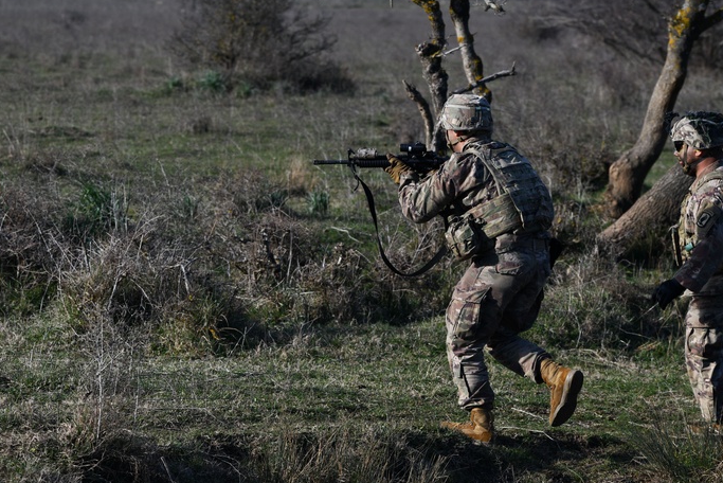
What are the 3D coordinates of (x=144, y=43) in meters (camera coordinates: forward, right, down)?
(45.95, -4.12, -3.75)

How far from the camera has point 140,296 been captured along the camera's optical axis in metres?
16.7

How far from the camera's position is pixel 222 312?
16.4 meters

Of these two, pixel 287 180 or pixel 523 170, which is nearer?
pixel 523 170

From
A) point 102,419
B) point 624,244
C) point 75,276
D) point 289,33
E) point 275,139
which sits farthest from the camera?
point 289,33

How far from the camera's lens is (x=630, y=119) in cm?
3198

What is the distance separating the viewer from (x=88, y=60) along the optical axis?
4124cm

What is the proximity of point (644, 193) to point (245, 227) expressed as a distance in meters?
5.67

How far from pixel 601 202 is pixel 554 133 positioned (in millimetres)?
2413

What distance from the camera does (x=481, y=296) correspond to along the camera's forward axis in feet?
39.5

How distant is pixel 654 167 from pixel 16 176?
801cm

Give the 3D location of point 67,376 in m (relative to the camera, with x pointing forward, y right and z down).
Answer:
(14.02, -1.70, 0.78)

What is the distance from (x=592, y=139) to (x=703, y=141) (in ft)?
44.1

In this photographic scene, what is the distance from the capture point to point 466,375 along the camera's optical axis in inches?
486

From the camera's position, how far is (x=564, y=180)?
939 inches

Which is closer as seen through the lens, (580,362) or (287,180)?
(580,362)

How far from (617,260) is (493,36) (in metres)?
38.5

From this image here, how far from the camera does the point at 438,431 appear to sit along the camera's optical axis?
12871mm

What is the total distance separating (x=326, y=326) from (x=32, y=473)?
6.47 meters

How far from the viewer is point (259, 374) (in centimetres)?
1483

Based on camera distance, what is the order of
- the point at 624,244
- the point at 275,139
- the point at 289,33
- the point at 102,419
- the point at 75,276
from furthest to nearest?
1. the point at 289,33
2. the point at 275,139
3. the point at 624,244
4. the point at 75,276
5. the point at 102,419

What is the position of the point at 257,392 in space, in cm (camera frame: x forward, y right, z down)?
(1404, -60, 88)
